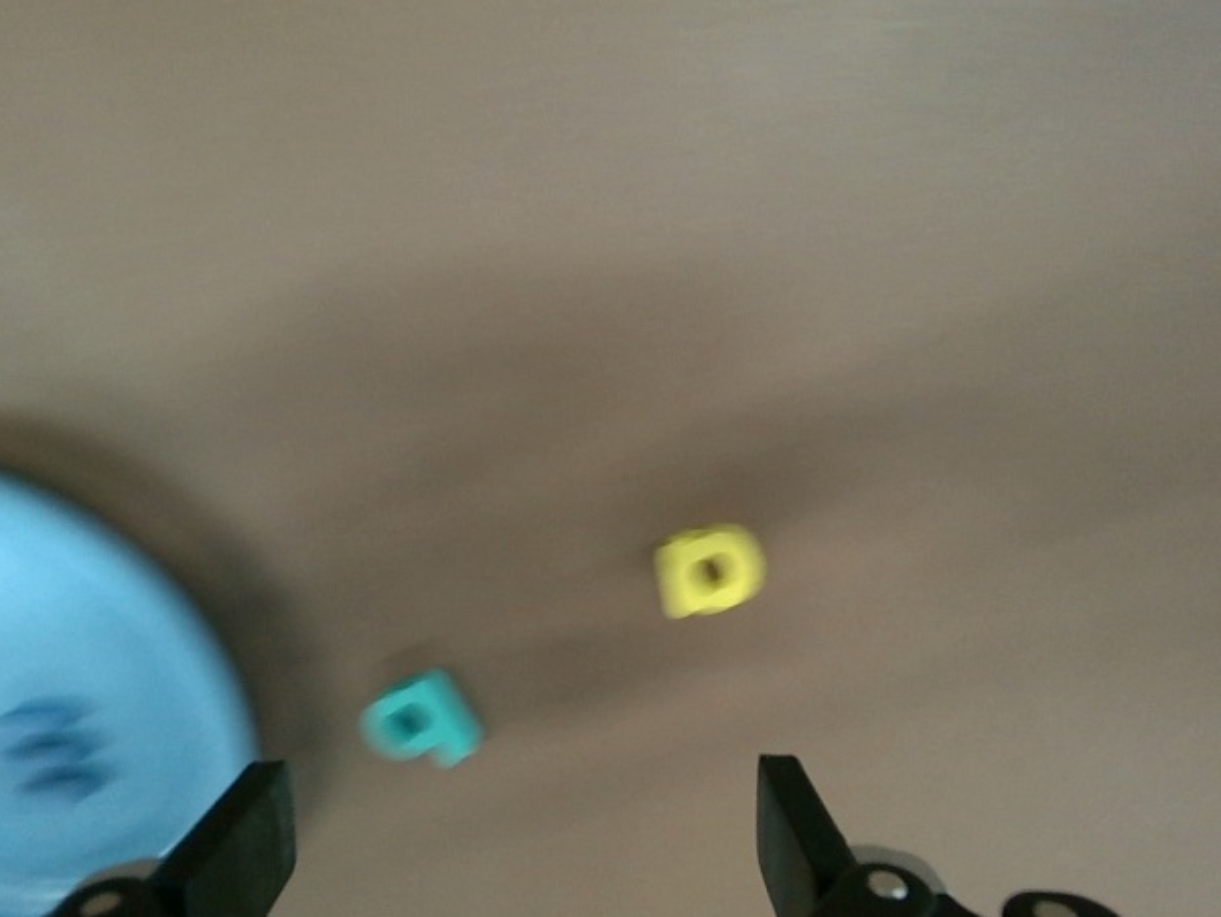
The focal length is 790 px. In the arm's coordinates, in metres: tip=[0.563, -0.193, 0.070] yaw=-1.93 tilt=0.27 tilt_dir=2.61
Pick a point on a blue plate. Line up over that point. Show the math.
Blue plate: at (88, 719)
Going straight down, the gripper lands at: (555, 591)
Gap right in the picture: about -0.153 m
Gap up in the picture: about -0.045 m
Picture right, in the arm's axes = (cos(yaw), sin(yaw)) = (cos(-1.93), sin(-1.93)) = (-0.352, -0.936)
Picture up, in the arm's axes = (-sin(yaw), cos(yaw)) = (0.936, -0.352)
Move = gap right * picture right + gap up * picture up = -0.153 * (-0.352, -0.936) + (-0.045) * (0.936, -0.352) = (0.012, 0.159) m
Goal = tip + move = (0.563, -0.193) + (0.012, 0.159) = (0.575, -0.034) m
Distance to move = sqrt(0.012^2 + 0.159^2) = 0.159 m
Lined up before moving (within 0.02 m)? 0.159 >= 0.02, so no
